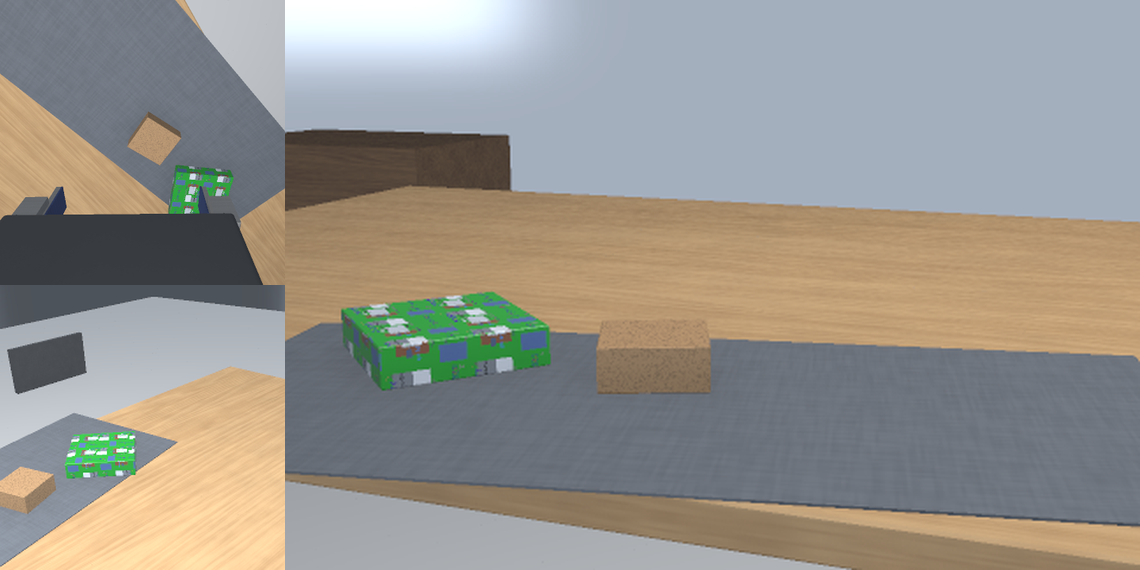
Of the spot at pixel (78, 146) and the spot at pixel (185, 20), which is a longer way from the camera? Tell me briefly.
I'd go with the spot at pixel (78, 146).
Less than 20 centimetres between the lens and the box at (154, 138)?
Nope
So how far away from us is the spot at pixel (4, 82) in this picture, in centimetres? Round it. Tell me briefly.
48 centimetres from the camera.
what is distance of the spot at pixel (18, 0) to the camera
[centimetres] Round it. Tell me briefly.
Roughly 42 centimetres from the viewpoint.
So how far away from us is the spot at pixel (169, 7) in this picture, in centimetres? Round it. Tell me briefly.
I'd estimate 41 centimetres.
